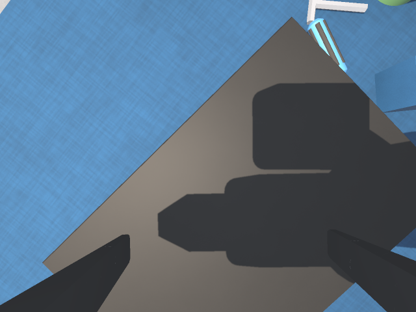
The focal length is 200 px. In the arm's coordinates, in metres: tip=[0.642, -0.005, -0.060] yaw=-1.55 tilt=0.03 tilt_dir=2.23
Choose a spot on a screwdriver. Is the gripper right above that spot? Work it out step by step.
Screwdriver: pixel (326, 41)
Spot straight below the gripper: (224, 223)
Gap right in the image ≈ 0.104 m
Gap up in the image ≈ 0.150 m
Image right, in the arm's axes = (cos(yaw), sin(yaw)) = (cos(-1.55), sin(-1.55)) = (0.021, -1.000)
Image up, in the arm's axes = (-sin(yaw), cos(yaw)) = (1.000, 0.021)
Move = gap right × image right + gap up × image up = 0.104 × (0.021, -1.000) + 0.150 × (1.000, 0.021) = (0.152, -0.101) m
Target = tip + move = (0.642, -0.005) + (0.152, -0.101) = (0.794, -0.106) m
Length of the move = √(0.152² + (-0.101)²) = 0.182 m
Lined up (within 0.02 m)? 0.182 ≥ 0.02, so no
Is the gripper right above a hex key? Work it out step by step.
Hex key: pixel (333, 7)
Spot straight below the gripper: (224, 223)
Gap right in the image ≈ 0.117 m
Gap up in the image ≈ 0.189 m
Image right, in the arm's axes = (cos(yaw), sin(yaw)) = (cos(-1.55), sin(-1.55)) = (0.021, -1.000)
Image up, in the arm's axes = (-sin(yaw), cos(yaw)) = (1.000, 0.021)
Move = gap right × image right + gap up × image up = 0.117 × (0.021, -1.000) + 0.189 × (1.000, 0.021) = (0.191, -0.113) m
Target = tip + move = (0.642, -0.005) + (0.191, -0.113) = (0.833, -0.118) m
Length of the move = √(0.191² + (-0.113)²) = 0.222 m
Lined up (within 0.02 m)? 0.222 ≥ 0.02, so no
